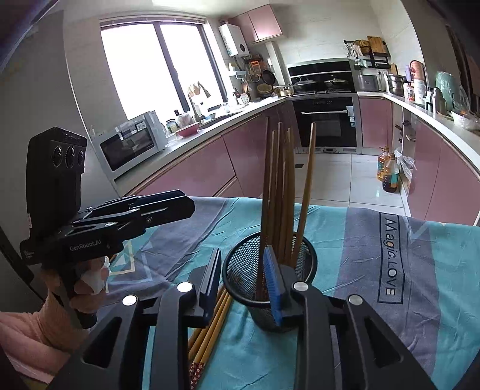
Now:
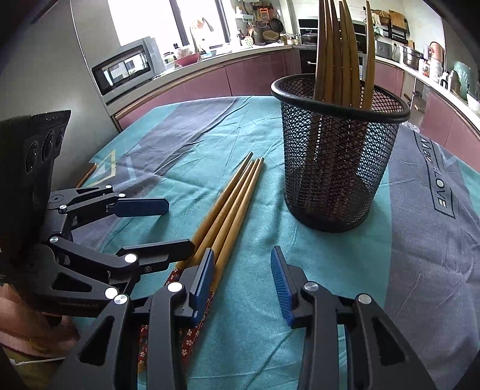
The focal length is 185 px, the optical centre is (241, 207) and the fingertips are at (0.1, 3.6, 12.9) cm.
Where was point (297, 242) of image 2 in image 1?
[252, 339]
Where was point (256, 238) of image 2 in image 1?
[230, 335]
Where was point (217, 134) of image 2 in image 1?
[210, 245]
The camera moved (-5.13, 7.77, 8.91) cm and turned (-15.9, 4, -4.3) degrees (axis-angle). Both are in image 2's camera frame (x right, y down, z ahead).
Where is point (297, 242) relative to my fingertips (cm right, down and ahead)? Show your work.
In image 1: (252, 339)
Lens distortion: large, but it has little effect on this depth
Without the rotation = (252, 339) rotated by (15.9, -4, 4.3) degrees = (232, 273)
Disparity in x = 232 - 297 = -65 px
Pixels from centre = 232 - 241 = -9 px
Depth = (focal length * move right - pixels from centre * move ahead) / disparity = (185 * (-5.13) - (-9) * 8.91) / (-65) = (-949.05 - (-80.19)) / (-65) = -868.86 / (-65) = 13.4 cm
Right of the camera: about 4.2 cm
Down from the camera: about 2.6 cm
From the fingertips = (right, down, depth) - fingertips = (4.2, 2.6, 13.4) - (0.1, 3.6, 12.9) = (4.1, -1.0, 0.5) cm
Between the fingers? maybe
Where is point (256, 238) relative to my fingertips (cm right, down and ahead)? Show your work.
In image 1: (230, 335)
Lens distortion: too large to triangulate
Depth by eye: about 14.0 cm
Right of the camera = (x - centre x) * depth / focal length = (256 - 241) * 14.0 / 185 = 1.1 cm
Down from the camera = (y - centre y) * depth / focal length = (238 - 207) * 14.0 / 185 = 2.3 cm
From the fingertips = (right, down, depth) - fingertips = (1.1, 2.3, 14.0) - (0.1, 3.6, 12.9) = (1.0, -1.3, 1.1) cm
Between the fingers? maybe
